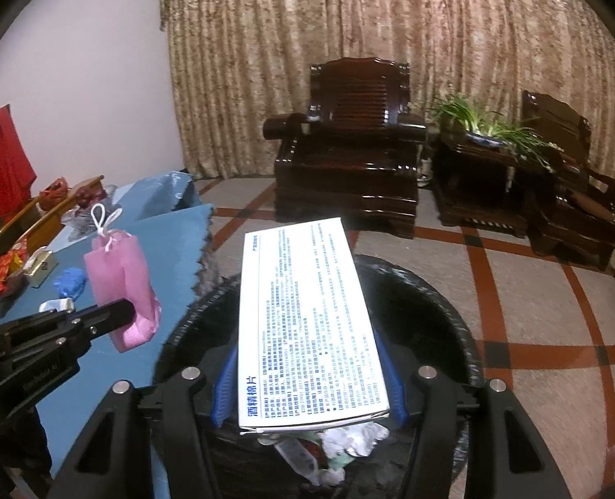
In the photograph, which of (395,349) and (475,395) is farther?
(395,349)

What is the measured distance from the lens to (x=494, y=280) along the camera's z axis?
3.081ft

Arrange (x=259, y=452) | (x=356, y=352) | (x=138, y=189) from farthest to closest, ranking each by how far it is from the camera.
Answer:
(x=138, y=189), (x=259, y=452), (x=356, y=352)

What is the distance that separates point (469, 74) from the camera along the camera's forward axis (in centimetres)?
118.4

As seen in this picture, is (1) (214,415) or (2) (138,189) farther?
(2) (138,189)

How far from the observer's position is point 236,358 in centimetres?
9.0

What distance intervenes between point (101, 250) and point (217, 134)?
246.6cm

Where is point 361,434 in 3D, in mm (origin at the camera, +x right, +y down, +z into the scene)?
(85, 286, 308)

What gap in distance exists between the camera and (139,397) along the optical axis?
0.061 metres

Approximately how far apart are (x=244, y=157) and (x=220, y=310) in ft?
7.402

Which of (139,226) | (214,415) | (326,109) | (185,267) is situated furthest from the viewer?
(326,109)

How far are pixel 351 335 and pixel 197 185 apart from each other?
269.3 cm

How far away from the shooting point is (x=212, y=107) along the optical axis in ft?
6.663

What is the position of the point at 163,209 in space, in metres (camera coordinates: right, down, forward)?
(-0.562, -0.162, 0.864)

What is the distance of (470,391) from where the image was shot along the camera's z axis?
63 mm

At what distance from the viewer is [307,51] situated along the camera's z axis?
4.987 feet

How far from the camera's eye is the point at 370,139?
5.134 ft

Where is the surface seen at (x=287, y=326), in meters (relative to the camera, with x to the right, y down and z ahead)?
(-0.008, 0.031, 0.098)

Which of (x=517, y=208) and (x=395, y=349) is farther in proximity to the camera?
(x=517, y=208)

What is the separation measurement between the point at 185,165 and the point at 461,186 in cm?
265.6

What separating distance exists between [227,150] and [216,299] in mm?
2331

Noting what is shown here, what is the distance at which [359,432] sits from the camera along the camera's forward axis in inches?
12.23

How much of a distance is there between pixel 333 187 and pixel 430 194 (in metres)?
0.883
